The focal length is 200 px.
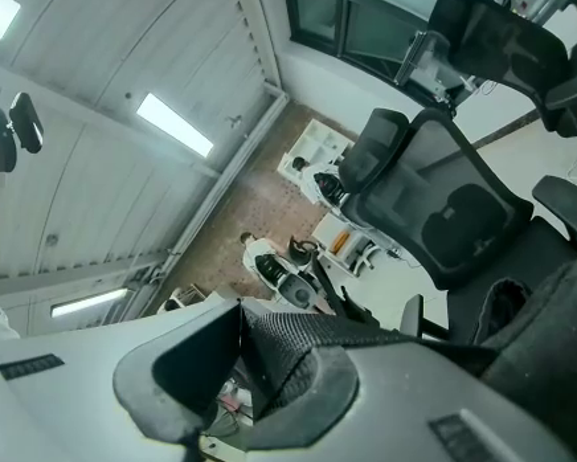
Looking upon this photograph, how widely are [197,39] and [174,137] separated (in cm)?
105.7

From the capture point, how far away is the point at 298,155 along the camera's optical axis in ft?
10.073

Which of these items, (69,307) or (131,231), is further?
(131,231)

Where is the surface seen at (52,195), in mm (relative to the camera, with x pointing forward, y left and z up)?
(977, 2041, 234)

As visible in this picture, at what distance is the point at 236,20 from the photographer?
4.748ft

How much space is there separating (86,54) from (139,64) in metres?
0.475

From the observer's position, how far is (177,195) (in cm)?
276.6

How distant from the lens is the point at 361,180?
795 mm

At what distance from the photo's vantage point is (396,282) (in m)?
2.357

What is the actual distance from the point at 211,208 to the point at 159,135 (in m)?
1.721

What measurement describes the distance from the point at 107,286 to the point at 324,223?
3.748 metres

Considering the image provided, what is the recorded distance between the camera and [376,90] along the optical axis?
2.066 meters

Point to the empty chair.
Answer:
(450, 209)

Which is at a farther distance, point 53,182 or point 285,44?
point 285,44

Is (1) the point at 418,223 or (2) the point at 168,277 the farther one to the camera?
(2) the point at 168,277

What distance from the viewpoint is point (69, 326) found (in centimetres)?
204.6

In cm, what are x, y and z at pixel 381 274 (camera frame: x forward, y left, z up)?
(261.8, -121.7, -57.7)

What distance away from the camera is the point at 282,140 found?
10.940ft
